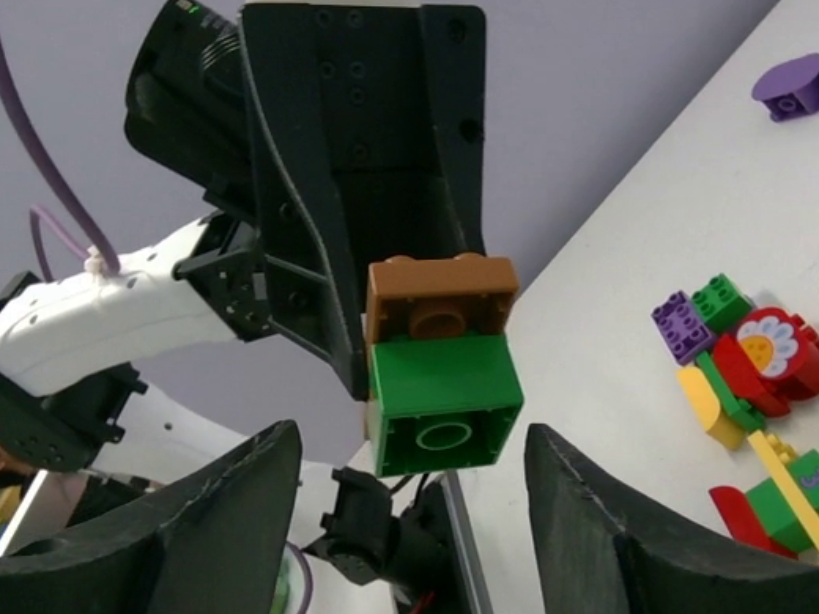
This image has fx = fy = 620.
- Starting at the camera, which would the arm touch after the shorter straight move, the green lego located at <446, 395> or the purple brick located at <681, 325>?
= the green lego
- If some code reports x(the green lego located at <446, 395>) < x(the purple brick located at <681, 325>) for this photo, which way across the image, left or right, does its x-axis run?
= right
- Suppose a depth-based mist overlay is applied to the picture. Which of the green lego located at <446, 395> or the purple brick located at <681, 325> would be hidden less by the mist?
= the green lego
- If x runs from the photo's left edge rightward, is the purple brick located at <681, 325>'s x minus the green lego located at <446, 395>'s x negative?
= no
